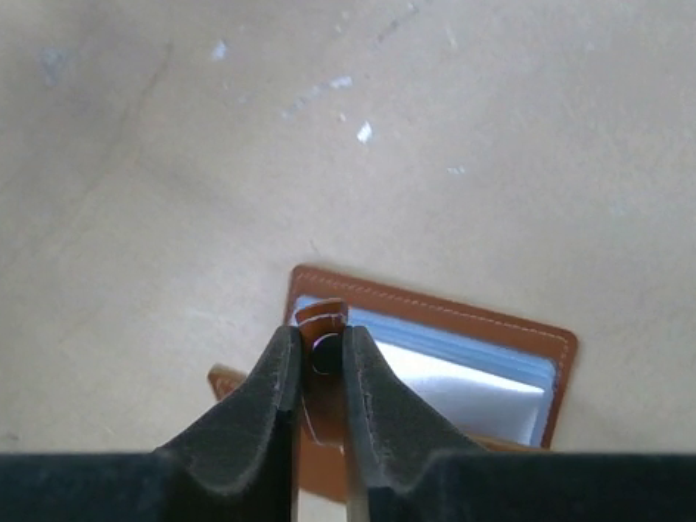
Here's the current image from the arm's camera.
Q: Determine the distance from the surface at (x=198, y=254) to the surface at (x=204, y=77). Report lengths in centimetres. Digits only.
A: 7.2
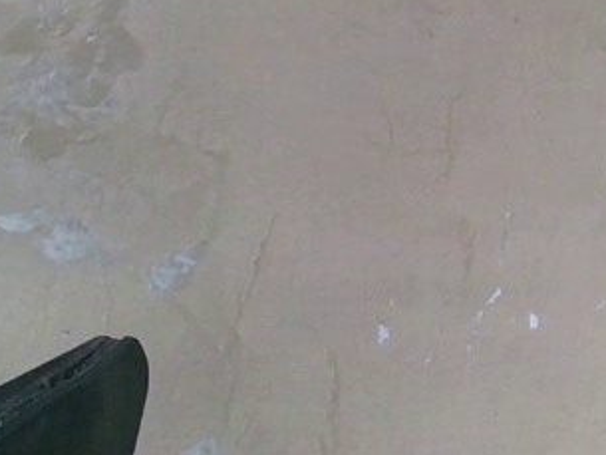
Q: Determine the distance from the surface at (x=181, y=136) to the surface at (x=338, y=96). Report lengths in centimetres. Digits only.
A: 6.6
